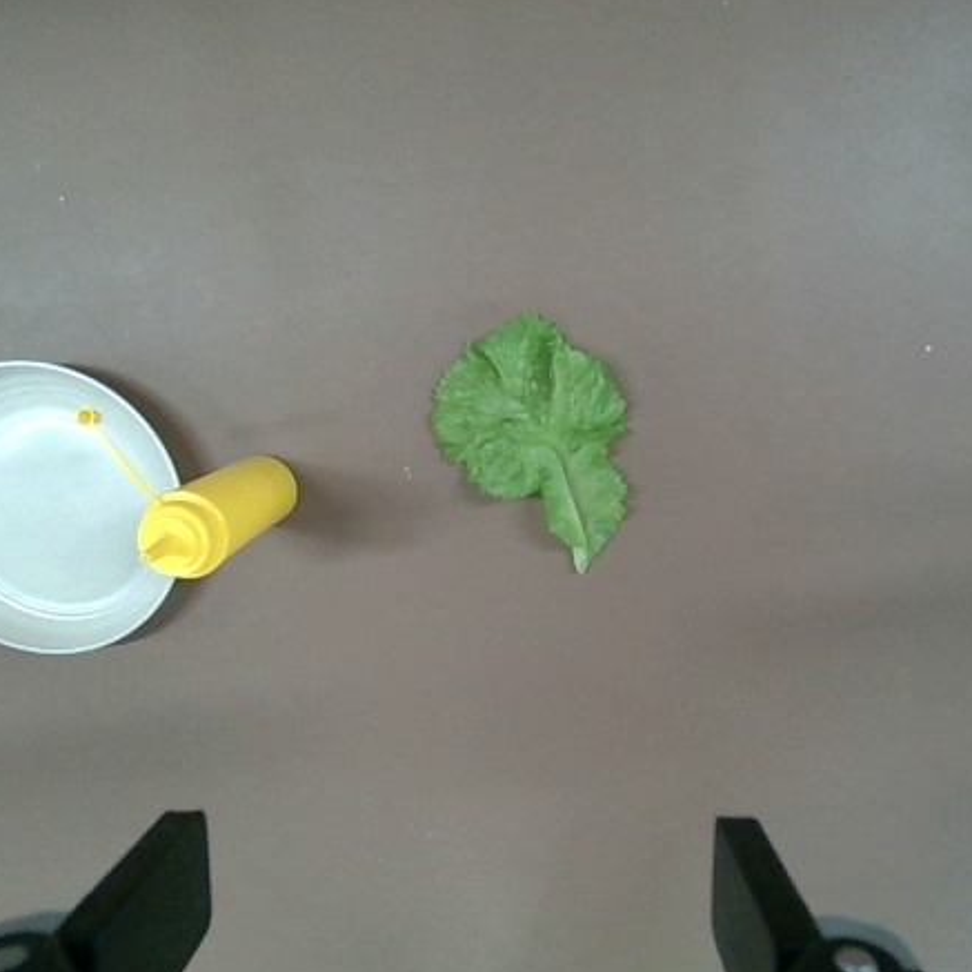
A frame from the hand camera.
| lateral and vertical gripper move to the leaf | right: 1.6 centimeters, then up: 8.4 centimeters |
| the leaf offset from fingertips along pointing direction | 40.7 centimeters |
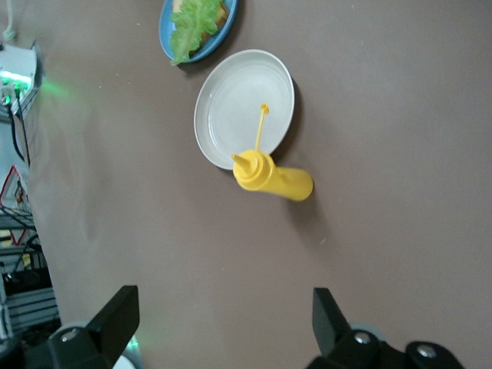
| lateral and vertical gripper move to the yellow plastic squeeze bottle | right: 2.3 centimeters, then up: 5.3 centimeters |
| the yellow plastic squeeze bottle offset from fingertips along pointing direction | 18.1 centimeters |
